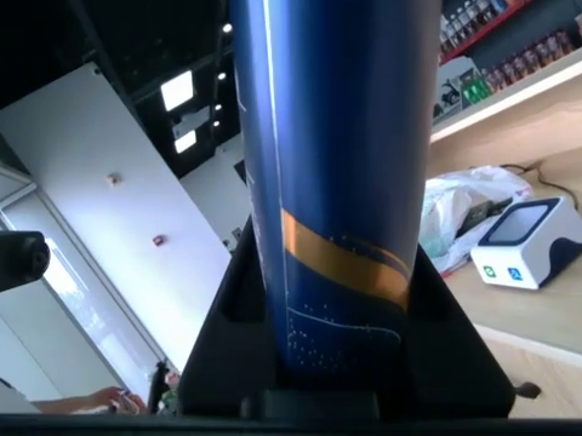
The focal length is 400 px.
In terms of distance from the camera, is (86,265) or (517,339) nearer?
(517,339)

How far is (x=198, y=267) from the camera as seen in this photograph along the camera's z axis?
328.4 cm

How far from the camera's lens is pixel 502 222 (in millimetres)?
561

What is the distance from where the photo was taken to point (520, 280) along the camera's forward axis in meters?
0.486

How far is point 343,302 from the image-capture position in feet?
0.210

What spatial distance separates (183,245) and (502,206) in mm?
2864

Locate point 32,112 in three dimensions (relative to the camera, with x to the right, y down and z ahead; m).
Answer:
(-2.067, -0.848, 3.156)

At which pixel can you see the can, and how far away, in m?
[330, 182], 0.056 m

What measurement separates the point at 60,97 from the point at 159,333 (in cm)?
207.0

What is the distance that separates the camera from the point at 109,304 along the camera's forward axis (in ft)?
10.193

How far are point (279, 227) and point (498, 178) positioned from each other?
79.8 centimetres

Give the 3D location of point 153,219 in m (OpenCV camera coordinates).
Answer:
(-1.101, 0.016, 3.184)

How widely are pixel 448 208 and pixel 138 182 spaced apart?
288.9 centimetres

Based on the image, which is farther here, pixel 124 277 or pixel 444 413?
pixel 124 277

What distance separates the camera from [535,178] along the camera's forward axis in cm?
79.8

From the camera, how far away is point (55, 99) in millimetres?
3174

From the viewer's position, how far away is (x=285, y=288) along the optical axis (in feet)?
0.217

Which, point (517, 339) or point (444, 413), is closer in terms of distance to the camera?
point (444, 413)
